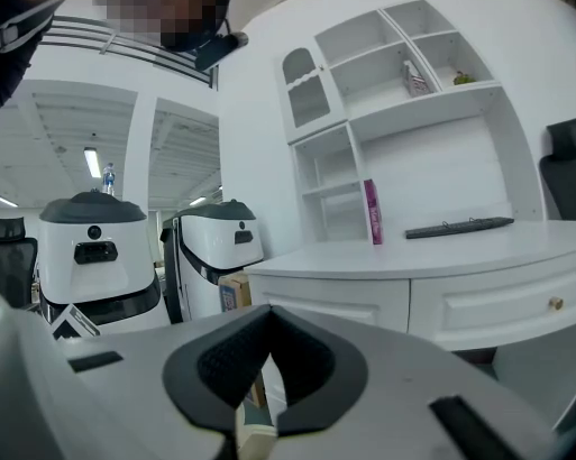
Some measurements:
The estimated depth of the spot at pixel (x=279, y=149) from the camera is 49 inches.
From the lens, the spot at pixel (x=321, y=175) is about 41 inches away.
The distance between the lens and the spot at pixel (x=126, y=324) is 18 inches.
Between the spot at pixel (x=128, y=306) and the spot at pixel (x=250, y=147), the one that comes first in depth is the spot at pixel (x=128, y=306).
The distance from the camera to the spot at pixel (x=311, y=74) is 26 inches.
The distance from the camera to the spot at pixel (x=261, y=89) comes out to 51 inches.
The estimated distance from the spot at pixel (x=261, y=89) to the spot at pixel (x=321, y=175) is 44 inches.
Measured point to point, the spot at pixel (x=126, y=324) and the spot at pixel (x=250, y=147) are 61 inches apart.
